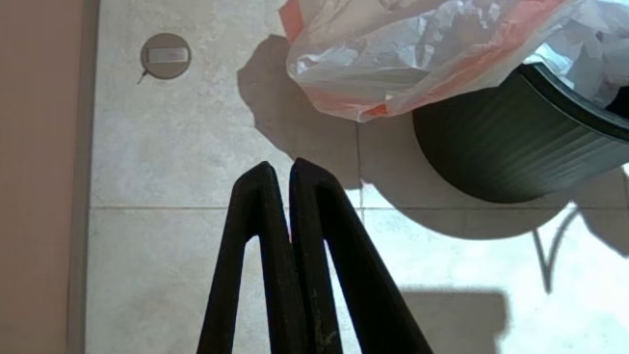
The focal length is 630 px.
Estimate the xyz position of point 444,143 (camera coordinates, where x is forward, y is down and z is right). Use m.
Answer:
(0.696, -0.034, 0.132)

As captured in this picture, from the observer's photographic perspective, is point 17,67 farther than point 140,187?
No

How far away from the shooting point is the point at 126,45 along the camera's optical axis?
0.738 meters

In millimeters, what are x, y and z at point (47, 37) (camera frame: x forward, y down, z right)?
(547, -125, -240)

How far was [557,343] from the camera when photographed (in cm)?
71.6

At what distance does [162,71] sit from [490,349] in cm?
48.1

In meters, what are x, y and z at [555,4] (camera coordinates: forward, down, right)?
(0.414, -0.104, 0.143)

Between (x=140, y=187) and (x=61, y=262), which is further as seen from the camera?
(x=140, y=187)

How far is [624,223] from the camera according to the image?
2.530ft

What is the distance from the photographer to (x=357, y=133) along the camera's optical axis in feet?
2.486

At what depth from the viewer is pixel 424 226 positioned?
28.86 inches

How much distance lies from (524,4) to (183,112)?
1.372 feet

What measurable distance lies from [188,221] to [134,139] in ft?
0.375

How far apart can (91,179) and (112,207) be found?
4.0cm

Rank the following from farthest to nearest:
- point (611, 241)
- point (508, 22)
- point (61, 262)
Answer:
point (611, 241) > point (61, 262) > point (508, 22)

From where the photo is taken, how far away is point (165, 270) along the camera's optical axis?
672 mm

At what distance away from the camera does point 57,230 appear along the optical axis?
0.557m

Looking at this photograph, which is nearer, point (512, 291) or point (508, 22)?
point (508, 22)

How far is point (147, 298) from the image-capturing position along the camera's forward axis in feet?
2.166

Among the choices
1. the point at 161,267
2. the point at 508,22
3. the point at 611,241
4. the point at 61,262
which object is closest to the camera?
the point at 508,22

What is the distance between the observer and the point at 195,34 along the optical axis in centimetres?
75.7

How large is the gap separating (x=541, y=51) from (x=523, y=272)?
32.0 cm

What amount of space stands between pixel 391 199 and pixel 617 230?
10.22 inches
